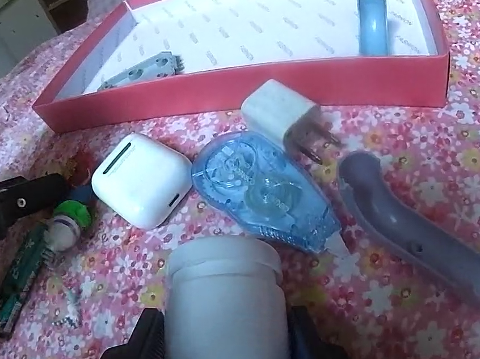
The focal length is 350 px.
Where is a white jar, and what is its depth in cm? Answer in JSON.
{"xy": [224, 320], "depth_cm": 9.5}
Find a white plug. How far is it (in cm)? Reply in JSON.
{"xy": [275, 111], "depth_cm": 14.6}
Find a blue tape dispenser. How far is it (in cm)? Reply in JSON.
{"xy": [240, 172], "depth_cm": 15.3}
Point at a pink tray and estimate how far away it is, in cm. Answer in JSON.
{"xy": [67, 106], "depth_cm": 21.6}
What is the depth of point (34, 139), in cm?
27.2
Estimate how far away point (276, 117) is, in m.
0.144
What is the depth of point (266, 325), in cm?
9.8
